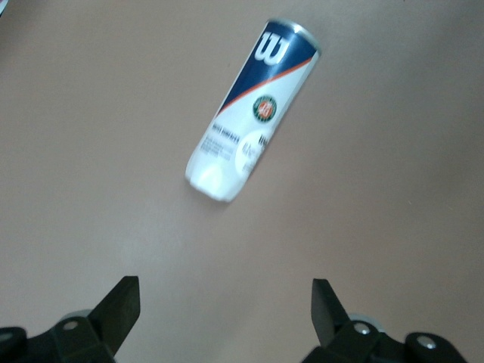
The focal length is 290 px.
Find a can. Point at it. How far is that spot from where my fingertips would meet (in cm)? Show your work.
Where the fingertips would meet: at (225, 295), depth ≈ 16.4 cm
Can: at (286, 52), depth ≈ 31.6 cm
Ahead = object depth - fingertip depth = 31.6 - 16.4 = 15.2 cm
Right of the fingertips ≈ 5.6 cm
Down from the fingertips ≈ -20.5 cm
Total distance = sqrt(ahead^2 + right^2 + down^2) = sqrt(15.2^2 + 5.6^2 + (-20.5)^2) = 26.1 cm
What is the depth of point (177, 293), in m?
0.432
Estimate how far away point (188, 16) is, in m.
0.380
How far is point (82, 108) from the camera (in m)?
0.396
